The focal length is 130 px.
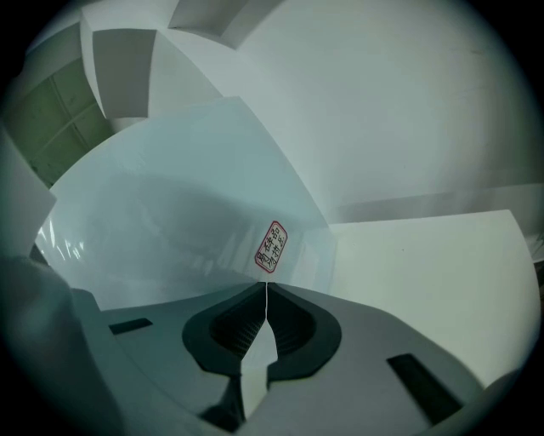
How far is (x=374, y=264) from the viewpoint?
0.626 feet

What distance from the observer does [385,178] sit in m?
0.305

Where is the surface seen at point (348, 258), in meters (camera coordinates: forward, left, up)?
(0.232, -0.164, -0.081)

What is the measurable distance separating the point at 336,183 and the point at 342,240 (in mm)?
236

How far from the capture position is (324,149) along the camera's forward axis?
13.86 inches

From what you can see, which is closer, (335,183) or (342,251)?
(342,251)

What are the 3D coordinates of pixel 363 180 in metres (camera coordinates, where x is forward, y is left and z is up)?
(0.352, -0.306, 0.125)

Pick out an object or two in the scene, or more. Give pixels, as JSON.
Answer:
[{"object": "box", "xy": [169, 222]}, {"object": "red label", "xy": [270, 248]}]

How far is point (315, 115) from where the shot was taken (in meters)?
0.290

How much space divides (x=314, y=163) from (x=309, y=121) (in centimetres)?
13.2

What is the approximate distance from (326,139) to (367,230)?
27.7 cm

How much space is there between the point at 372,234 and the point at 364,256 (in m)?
0.057

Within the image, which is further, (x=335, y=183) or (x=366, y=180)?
(x=335, y=183)

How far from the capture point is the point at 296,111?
0.306m

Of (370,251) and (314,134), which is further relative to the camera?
(314,134)

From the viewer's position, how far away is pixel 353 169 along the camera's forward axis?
0.349 metres

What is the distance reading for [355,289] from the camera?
0.183 m

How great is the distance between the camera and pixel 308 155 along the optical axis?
1.263 feet
